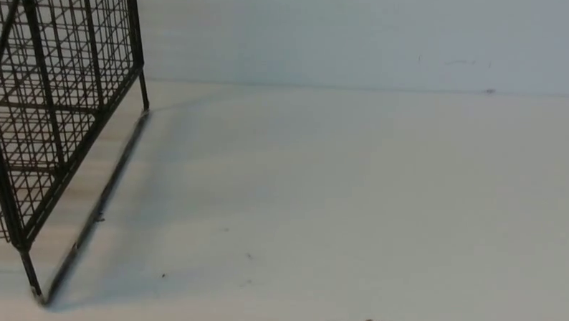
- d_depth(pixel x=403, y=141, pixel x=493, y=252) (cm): 12
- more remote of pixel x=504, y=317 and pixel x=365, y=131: pixel x=365, y=131
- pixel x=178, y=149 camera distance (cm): 50
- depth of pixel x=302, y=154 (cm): 49
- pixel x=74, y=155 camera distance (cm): 40
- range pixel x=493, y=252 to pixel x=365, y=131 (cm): 17
